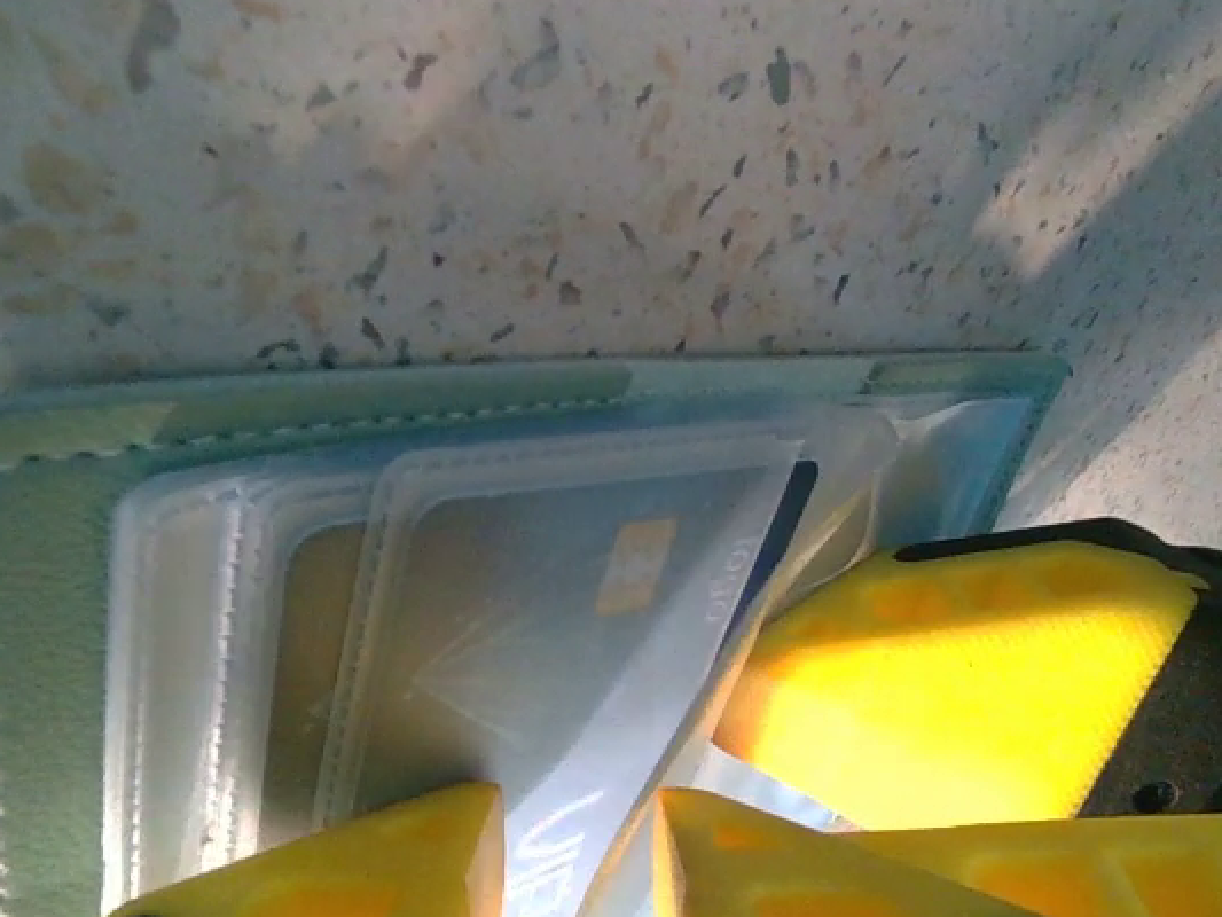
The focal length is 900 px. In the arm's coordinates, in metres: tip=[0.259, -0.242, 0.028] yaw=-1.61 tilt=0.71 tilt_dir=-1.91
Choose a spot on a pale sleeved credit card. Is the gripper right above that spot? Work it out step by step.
Pale sleeved credit card: pixel (542, 610)
Where the gripper would land: (505, 751)
Gap right in the picture ~ 0.006 m
Gap up in the picture ~ 0.018 m
Picture right, in the arm's axes = (cos(yaw), sin(yaw)) = (cos(-1.61), sin(-1.61)) = (-0.039, -0.999)
Picture up, in the arm's axes = (-sin(yaw), cos(yaw)) = (0.999, -0.039)
Move = gap right * picture right + gap up * picture up = 0.006 * (-0.039, -0.999) + 0.018 * (0.999, -0.039) = (0.018, -0.007) m
Target = tip + move = (0.259, -0.242) + (0.018, -0.007) = (0.277, -0.249) m
Length of the move = sqrt(0.018**2 + (-0.007)**2) = 0.019 m
Lined up (within 0.02 m)? 0.019 < 0.02, so yes
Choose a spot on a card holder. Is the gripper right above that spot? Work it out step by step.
Card holder: pixel (5, 643)
Where the gripper would land: (505, 751)
Gap right in the picture ~ -0.037 m
Gap up in the picture ~ 0.038 m
Picture right, in the arm's axes = (cos(yaw), sin(yaw)) = (cos(-1.61), sin(-1.61)) = (-0.039, -0.999)
Picture up, in the arm's axes = (-sin(yaw), cos(yaw)) = (0.999, -0.039)
Move = gap right * picture right + gap up * picture up = -0.037 * (-0.039, -0.999) + 0.038 * (0.999, -0.039) = (0.039, 0.035) m
Target = tip + move = (0.259, -0.242) + (0.039, 0.035) = (0.298, -0.207) m
Length of the move = sqrt(0.039**2 + 0.035**2) = 0.052 m
Lined up (within 0.02 m)? 0.052 >= 0.02, so no
